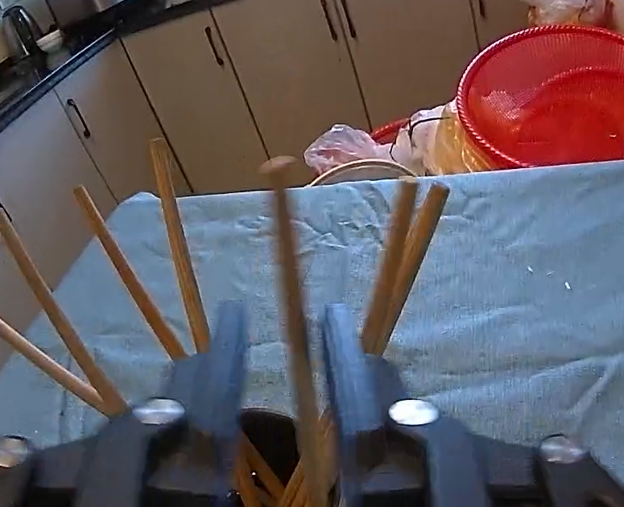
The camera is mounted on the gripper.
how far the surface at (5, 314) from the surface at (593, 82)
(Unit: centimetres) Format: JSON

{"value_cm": 132.0}

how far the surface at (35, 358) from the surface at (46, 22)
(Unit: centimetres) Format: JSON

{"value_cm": 196.8}

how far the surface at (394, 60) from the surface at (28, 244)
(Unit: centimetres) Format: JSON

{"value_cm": 109.7}

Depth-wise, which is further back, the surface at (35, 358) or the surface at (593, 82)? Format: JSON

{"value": "surface at (593, 82)"}

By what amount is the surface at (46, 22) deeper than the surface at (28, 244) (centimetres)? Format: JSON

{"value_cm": 51.0}

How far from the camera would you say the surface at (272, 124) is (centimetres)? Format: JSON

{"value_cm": 153.7}

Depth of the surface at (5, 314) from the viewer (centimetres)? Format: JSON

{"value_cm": 101.9}

